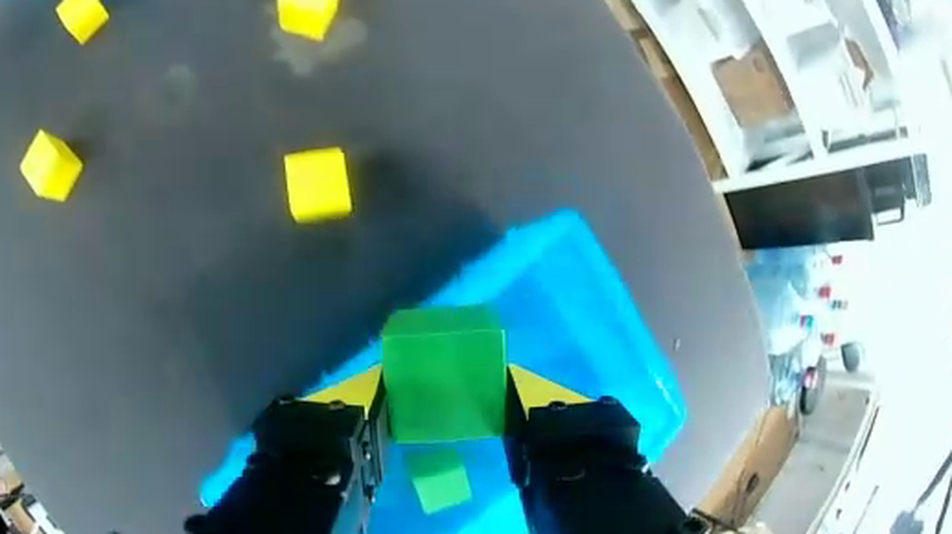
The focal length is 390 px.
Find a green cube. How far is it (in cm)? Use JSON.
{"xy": [442, 352], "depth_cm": 10.0}
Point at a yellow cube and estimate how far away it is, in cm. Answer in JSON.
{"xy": [315, 175], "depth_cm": 18.1}
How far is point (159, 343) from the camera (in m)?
0.17
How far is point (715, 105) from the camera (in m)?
1.20
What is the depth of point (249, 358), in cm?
18.7
